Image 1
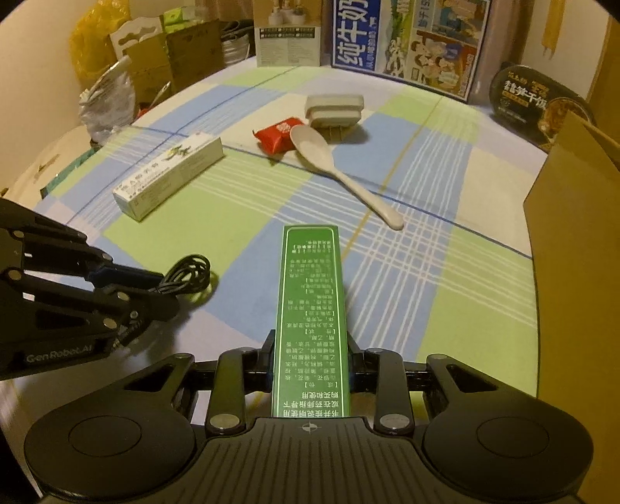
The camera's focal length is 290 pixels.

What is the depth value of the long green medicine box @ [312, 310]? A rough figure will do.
12 cm

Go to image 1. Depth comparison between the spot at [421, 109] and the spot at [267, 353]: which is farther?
The spot at [421, 109]

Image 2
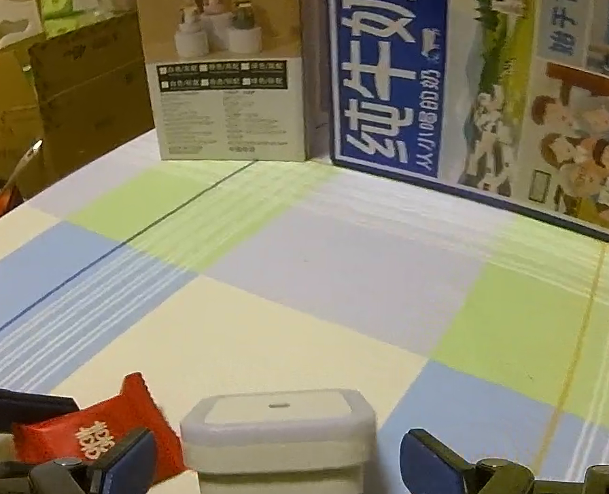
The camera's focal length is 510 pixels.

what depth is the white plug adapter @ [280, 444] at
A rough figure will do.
14 cm

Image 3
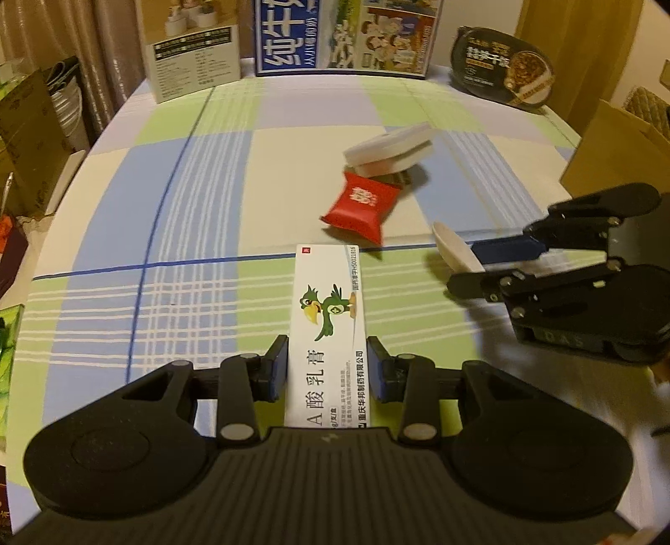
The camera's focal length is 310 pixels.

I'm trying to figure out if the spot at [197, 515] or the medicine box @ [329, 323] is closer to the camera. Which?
The spot at [197, 515]

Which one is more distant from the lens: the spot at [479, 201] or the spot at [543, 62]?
The spot at [543, 62]

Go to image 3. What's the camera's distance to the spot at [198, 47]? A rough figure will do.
32 cm

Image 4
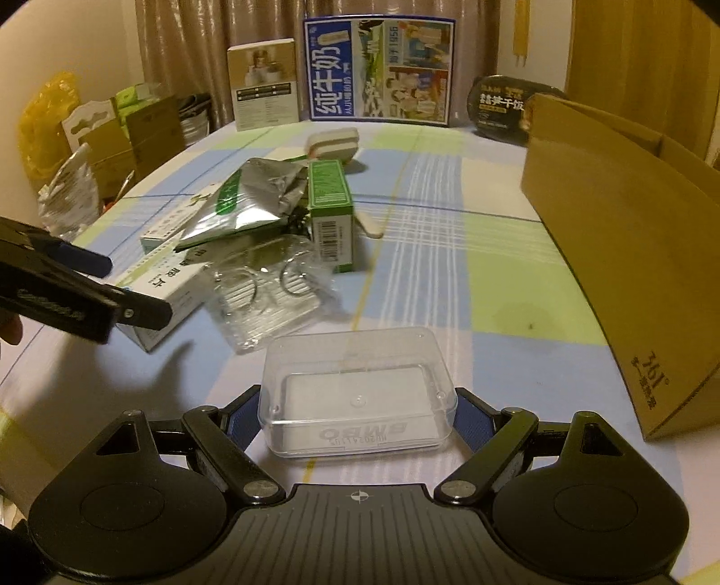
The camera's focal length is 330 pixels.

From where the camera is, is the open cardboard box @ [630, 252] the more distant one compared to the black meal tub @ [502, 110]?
No

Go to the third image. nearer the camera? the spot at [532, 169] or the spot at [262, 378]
The spot at [262, 378]

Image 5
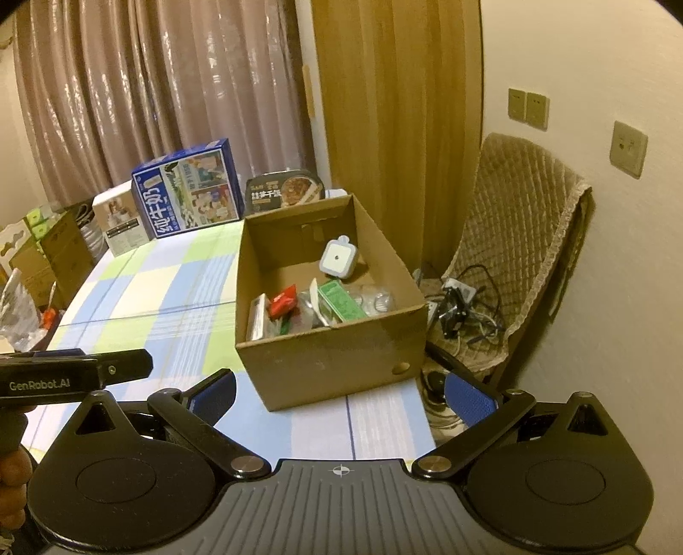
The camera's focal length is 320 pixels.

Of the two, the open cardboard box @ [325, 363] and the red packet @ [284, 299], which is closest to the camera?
The open cardboard box

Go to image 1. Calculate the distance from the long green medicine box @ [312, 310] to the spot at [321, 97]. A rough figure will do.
25 cm

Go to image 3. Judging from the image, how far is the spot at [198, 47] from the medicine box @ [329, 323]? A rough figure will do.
40 cm

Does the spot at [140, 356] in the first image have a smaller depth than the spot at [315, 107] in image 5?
Yes

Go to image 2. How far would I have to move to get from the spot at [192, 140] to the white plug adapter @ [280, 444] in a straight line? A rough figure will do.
34 cm

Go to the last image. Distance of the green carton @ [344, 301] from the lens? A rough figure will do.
41 cm

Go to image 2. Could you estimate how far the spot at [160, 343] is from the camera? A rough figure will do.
26 cm

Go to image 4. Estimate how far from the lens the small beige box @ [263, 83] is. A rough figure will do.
53 cm

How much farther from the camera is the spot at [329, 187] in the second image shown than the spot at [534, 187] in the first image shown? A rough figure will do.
16 cm

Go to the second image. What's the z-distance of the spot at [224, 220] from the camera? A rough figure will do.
36 cm

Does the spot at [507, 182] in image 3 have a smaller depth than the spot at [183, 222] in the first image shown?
No

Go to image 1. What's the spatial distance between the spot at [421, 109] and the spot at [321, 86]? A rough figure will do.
17 cm

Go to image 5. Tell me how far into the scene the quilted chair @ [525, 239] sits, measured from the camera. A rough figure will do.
69 cm

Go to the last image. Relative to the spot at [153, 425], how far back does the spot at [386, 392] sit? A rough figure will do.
33 cm

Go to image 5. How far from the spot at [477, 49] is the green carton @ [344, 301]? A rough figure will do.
90 cm

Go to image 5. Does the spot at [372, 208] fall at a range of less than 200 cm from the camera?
Yes

